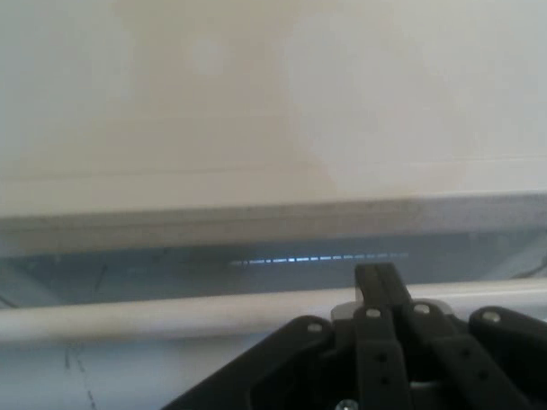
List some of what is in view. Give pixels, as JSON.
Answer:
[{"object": "handle", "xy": [172, 312]}, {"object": "glass door", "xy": [127, 267]}]

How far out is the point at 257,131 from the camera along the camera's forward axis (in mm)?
287

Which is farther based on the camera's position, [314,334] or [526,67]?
[526,67]

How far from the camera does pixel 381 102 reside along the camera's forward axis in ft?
0.974

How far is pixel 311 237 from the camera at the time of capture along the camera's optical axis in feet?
0.983

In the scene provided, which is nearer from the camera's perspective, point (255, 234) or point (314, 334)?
point (314, 334)

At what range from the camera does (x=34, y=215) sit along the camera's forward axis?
0.268 m

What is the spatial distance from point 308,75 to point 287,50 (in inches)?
0.77

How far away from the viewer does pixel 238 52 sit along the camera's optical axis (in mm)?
305

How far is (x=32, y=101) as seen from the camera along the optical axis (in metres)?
0.287

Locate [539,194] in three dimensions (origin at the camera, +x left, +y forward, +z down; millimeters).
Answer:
(-137, 282, -5)

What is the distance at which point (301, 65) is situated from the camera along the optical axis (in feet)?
0.997

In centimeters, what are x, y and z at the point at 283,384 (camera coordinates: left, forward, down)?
(-0.2, 11.9, 3.9)

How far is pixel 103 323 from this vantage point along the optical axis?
0.257m

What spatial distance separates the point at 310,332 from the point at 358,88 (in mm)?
199

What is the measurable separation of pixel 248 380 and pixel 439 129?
0.218m

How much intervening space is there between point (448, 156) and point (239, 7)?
0.480 feet
